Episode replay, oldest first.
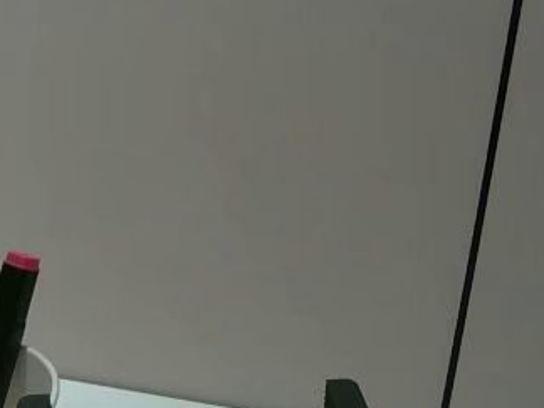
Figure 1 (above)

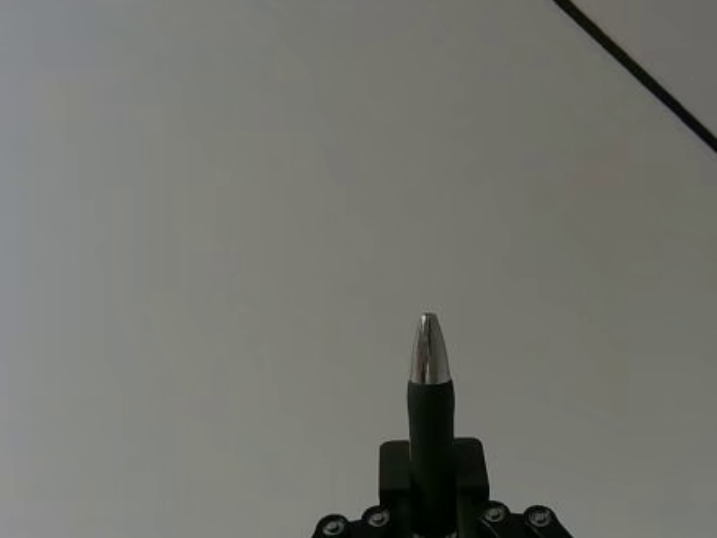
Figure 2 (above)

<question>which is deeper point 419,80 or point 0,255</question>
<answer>point 0,255</answer>
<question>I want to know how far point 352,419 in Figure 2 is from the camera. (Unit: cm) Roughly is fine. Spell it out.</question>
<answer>thirty-four centimetres</answer>
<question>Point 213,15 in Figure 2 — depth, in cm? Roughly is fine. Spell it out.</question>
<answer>twenty-seven centimetres</answer>
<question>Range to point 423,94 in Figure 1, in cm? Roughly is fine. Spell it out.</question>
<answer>thirty-six centimetres</answer>
